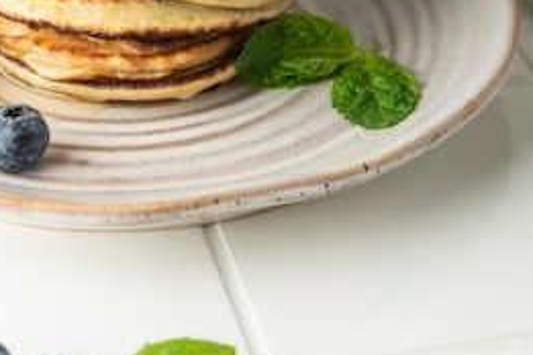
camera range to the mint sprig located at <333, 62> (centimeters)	59
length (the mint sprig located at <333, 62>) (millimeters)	38
